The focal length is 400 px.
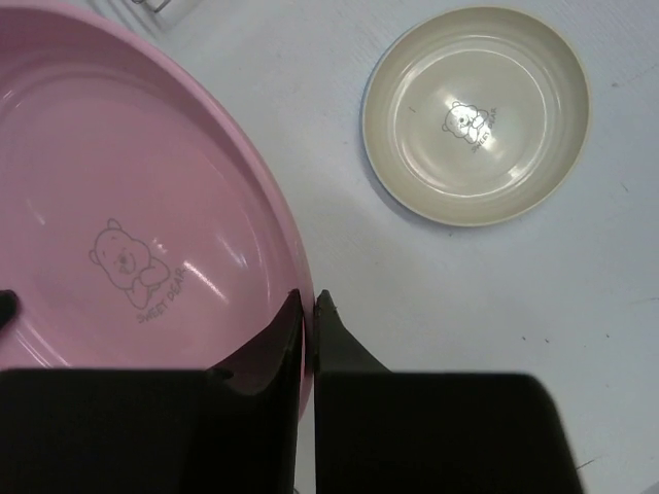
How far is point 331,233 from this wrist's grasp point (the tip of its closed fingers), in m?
0.280

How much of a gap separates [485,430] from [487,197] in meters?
0.402

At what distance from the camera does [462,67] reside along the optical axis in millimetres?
393

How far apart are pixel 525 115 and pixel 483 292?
17.8cm

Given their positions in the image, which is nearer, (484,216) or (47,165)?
(47,165)

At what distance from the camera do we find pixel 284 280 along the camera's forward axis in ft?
0.557

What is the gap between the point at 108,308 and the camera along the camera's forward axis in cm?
19.7

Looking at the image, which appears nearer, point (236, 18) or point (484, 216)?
point (484, 216)

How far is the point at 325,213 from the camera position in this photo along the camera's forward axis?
1.397ft

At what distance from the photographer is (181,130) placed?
0.173 metres

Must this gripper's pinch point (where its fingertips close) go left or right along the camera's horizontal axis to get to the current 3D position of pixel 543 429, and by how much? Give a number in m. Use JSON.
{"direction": "right", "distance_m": 0.023}

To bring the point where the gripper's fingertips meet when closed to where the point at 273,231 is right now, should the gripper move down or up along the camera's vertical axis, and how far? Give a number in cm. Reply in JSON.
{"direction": "up", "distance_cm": 2.6}

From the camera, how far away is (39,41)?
157mm

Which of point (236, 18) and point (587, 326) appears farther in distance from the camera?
point (236, 18)

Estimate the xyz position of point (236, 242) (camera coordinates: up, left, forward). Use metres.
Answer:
(0.005, 0.041, 0.176)

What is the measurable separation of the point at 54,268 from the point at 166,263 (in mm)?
64

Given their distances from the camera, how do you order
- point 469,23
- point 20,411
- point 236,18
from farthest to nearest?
point 236,18, point 469,23, point 20,411

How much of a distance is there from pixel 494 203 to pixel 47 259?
0.366 m

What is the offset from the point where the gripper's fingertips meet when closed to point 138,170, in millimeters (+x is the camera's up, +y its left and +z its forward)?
(54, 80, 31)

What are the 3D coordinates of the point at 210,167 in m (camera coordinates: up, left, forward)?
(0.037, 0.052, 0.175)

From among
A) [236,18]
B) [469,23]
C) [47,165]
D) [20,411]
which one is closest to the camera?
[20,411]

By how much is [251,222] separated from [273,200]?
0.017 m

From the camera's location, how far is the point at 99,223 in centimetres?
19.0

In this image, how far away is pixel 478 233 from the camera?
0.404 metres

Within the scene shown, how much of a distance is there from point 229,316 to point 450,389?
158mm

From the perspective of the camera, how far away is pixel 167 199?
0.181 metres

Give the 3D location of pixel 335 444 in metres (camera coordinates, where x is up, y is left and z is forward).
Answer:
(-0.014, 0.000, 0.030)
